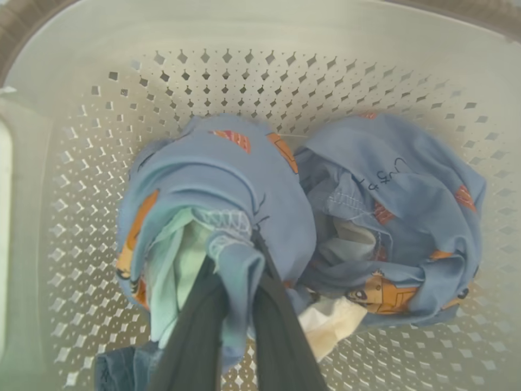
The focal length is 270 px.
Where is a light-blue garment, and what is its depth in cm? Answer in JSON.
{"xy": [374, 162], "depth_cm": 17.5}
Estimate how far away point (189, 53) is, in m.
0.132
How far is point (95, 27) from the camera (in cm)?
11.3
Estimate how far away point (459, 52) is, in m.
0.132
